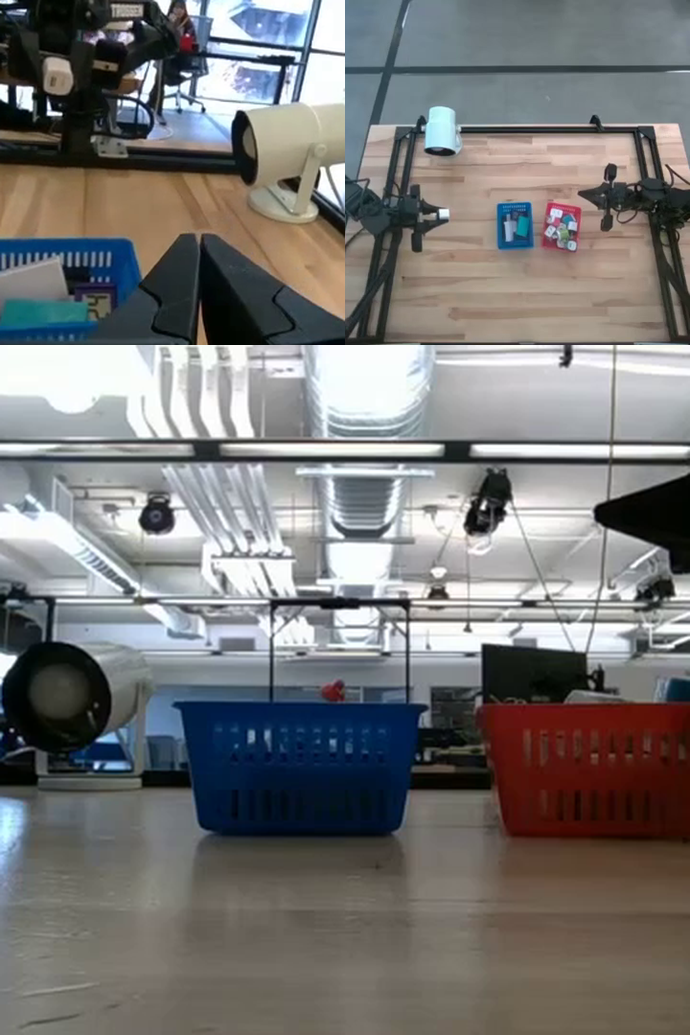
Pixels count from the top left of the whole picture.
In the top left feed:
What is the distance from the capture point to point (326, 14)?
13.351ft

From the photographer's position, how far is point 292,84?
4269 millimetres

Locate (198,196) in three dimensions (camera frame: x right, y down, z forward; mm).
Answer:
(38, 37, 633)

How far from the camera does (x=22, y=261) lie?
353mm

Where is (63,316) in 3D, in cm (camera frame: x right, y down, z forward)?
(-8.0, 10.6, 30.0)

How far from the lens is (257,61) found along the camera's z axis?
4.035m

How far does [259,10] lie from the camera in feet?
13.216

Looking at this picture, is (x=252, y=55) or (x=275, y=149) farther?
(x=252, y=55)

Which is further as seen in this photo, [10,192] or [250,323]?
[10,192]

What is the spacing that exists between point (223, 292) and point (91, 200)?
51.6 cm

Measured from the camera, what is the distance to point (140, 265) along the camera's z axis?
44.5 cm

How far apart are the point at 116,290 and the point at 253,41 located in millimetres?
4106

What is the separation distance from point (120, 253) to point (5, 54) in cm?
28.8

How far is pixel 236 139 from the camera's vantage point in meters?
0.618

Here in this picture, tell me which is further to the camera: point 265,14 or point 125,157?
point 265,14

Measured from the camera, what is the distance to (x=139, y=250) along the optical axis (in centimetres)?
47.2

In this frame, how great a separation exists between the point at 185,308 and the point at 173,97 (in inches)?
147.75

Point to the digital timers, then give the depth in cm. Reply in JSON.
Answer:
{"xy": [98, 302], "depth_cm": 32.6}
